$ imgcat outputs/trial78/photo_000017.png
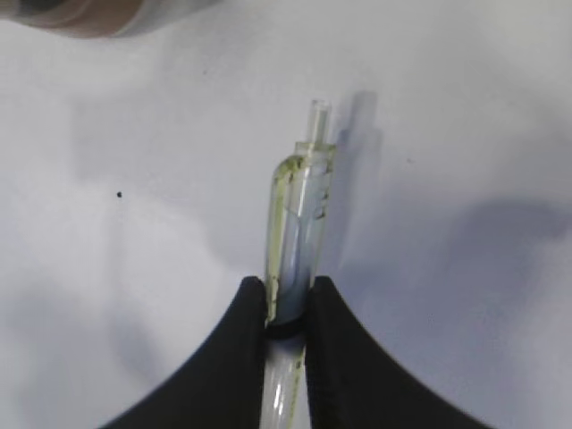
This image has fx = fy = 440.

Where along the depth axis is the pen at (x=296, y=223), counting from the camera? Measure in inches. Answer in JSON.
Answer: {"value_in": 4.9}
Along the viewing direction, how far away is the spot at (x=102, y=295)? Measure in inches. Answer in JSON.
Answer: {"value_in": 6.2}
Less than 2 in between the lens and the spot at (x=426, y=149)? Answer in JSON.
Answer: {"value": false}
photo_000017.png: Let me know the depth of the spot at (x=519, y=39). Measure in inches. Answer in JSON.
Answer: {"value_in": 4.7}
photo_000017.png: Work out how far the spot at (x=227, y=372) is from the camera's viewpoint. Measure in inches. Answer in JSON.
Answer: {"value_in": 2.9}
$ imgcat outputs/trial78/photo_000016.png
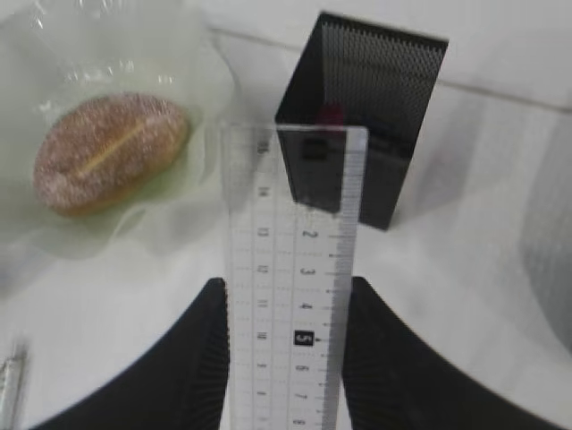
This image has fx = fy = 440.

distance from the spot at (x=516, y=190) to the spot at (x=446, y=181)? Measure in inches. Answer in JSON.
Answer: {"value_in": 1.8}
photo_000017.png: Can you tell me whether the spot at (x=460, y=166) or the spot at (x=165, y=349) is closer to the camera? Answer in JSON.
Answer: {"value": "spot at (x=460, y=166)"}
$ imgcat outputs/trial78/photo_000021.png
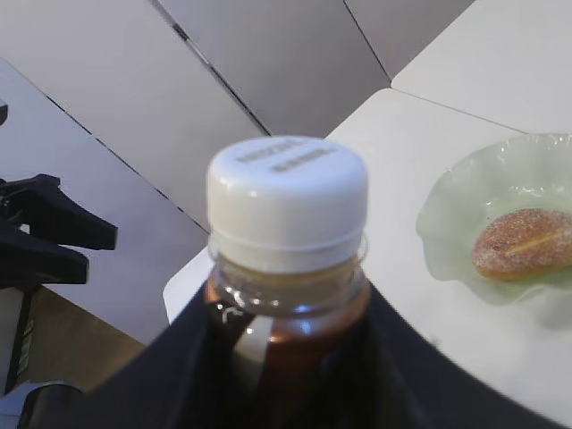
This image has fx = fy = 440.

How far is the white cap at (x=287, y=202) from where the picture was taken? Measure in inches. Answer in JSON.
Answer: {"value_in": 3.0}
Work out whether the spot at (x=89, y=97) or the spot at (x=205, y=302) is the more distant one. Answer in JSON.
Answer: {"value": "spot at (x=89, y=97)"}
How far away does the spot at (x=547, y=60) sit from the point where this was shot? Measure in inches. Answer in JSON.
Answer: {"value_in": 26.0}
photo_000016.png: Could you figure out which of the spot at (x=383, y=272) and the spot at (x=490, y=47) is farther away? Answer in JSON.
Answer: {"value": "spot at (x=490, y=47)"}
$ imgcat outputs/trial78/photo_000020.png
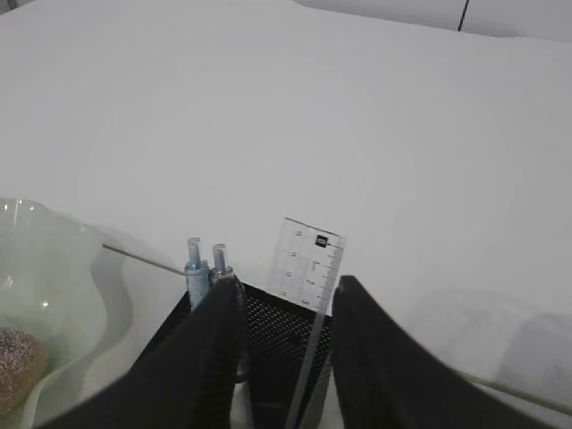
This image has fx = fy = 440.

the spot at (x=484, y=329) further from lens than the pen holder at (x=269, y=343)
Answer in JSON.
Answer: {"value": true}
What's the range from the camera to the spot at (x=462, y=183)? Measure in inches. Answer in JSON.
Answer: {"value_in": 16.5}
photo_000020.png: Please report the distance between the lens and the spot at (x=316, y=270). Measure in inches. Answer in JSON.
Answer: {"value_in": 7.4}
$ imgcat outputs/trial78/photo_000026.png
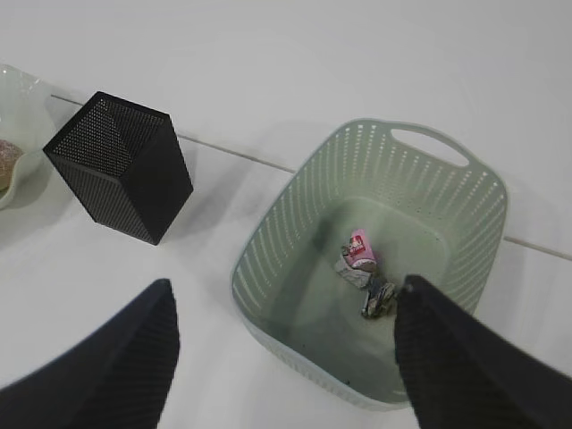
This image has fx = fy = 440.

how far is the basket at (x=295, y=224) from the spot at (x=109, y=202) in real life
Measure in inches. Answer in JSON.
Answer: {"value_in": 6.3}
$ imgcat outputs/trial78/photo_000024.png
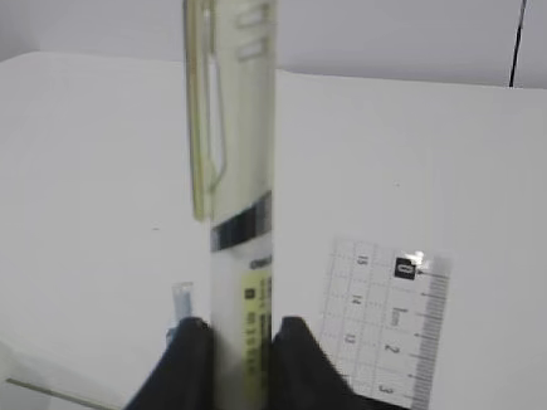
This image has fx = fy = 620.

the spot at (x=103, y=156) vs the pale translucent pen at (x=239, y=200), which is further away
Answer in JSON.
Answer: {"value": "spot at (x=103, y=156)"}
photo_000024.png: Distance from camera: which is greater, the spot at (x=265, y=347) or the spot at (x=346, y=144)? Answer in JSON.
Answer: {"value": "spot at (x=346, y=144)"}
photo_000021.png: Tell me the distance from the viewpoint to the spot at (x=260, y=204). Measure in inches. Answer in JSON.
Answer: {"value_in": 3.0}
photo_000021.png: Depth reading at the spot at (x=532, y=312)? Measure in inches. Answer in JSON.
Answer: {"value_in": 17.6}
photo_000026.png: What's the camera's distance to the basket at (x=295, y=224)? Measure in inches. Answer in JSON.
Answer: {"value_in": 15.2}
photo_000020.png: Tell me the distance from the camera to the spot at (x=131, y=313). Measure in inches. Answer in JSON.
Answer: {"value_in": 12.4}
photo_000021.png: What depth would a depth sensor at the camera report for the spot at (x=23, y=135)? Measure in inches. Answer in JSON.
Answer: {"value_in": 49.3}
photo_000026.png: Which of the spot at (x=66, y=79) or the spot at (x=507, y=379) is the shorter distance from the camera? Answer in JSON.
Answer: {"value": "spot at (x=507, y=379)"}
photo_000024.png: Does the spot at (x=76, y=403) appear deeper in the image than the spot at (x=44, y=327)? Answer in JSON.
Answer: {"value": false}
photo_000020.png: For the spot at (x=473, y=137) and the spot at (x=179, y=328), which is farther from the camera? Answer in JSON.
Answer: {"value": "spot at (x=473, y=137)"}
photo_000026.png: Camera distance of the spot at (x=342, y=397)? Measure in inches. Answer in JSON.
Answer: {"value_in": 12.4}
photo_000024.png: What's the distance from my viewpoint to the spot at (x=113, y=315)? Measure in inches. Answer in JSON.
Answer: {"value_in": 14.1}
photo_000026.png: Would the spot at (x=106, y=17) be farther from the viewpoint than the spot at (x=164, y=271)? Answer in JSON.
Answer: {"value": true}
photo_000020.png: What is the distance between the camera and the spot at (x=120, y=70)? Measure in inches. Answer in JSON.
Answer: {"value_in": 22.8}
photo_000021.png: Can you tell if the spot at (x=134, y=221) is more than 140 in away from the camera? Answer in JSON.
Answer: {"value": false}
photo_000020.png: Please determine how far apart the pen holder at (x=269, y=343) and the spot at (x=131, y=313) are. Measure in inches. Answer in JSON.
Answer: {"value_in": 5.9}
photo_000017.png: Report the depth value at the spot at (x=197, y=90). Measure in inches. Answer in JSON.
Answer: {"value_in": 5.5}
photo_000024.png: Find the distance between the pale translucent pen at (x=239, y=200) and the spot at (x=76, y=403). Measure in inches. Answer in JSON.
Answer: {"value_in": 9.3}
